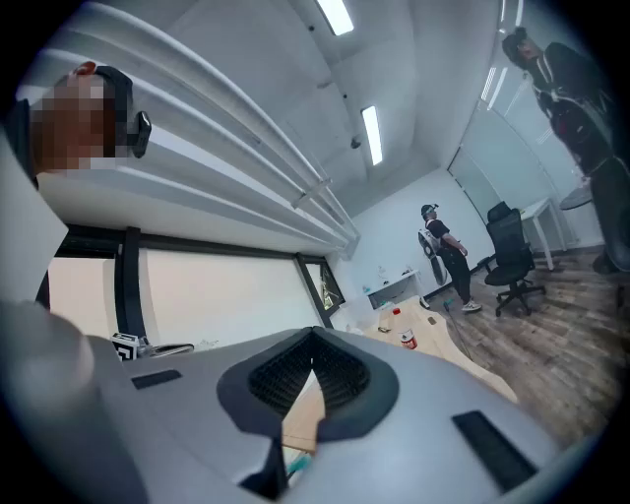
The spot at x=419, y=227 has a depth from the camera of 2.70 meters.
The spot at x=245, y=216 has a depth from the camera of 0.97 meters.
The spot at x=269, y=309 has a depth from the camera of 1.21 meters.
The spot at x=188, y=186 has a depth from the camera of 0.67 meters.
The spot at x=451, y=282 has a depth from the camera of 2.39 meters.
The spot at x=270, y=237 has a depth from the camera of 1.26 meters.
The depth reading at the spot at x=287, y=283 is 1.62 meters.
